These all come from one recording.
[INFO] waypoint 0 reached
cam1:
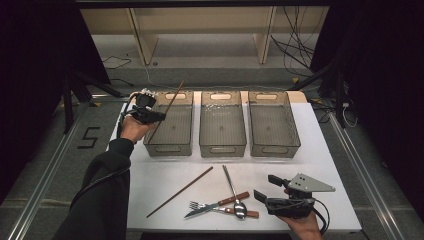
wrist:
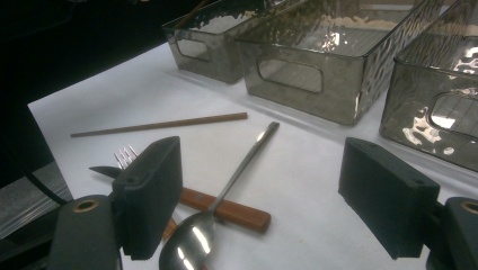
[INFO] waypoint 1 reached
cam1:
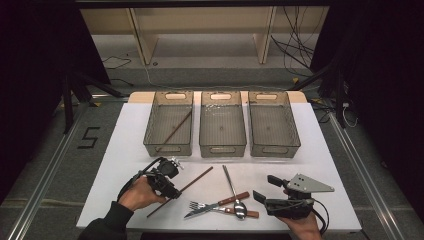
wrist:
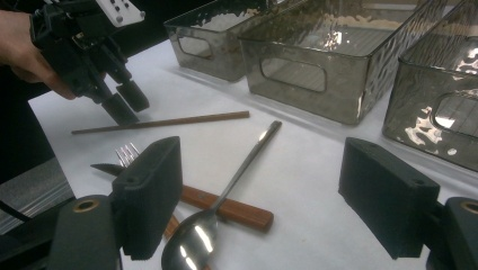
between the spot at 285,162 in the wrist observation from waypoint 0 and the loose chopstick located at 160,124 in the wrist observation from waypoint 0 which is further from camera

The loose chopstick located at 160,124 in the wrist observation from waypoint 0.

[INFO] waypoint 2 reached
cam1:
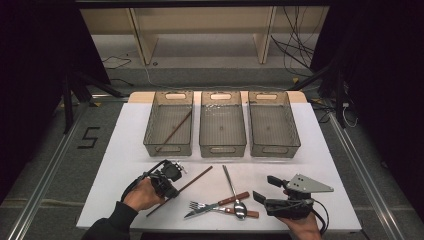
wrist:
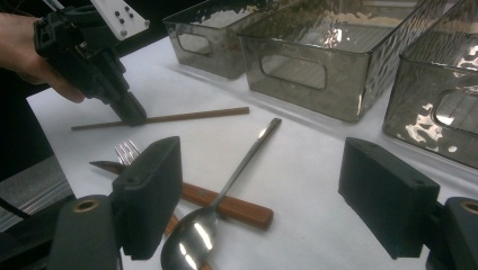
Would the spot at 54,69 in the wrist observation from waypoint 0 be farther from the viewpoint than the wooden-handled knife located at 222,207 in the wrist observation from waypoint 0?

Yep.

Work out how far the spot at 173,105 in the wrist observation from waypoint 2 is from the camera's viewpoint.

0.342 metres.

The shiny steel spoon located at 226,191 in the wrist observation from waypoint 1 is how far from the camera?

0.207 metres.

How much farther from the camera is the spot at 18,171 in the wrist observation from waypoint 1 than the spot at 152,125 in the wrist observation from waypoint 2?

0.876 metres.

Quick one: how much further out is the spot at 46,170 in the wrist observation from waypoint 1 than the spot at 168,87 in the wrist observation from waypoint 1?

0.861 metres.

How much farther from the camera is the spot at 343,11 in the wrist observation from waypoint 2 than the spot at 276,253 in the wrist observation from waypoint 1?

0.266 metres.

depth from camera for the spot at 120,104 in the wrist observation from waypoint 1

0.283 metres.

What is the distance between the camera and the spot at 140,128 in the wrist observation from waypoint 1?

0.320 metres.

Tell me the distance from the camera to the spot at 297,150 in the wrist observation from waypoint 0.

0.242 metres.

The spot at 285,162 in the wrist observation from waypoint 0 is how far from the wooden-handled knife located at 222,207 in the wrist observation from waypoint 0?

0.076 metres.

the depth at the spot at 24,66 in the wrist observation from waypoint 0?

0.986 metres.

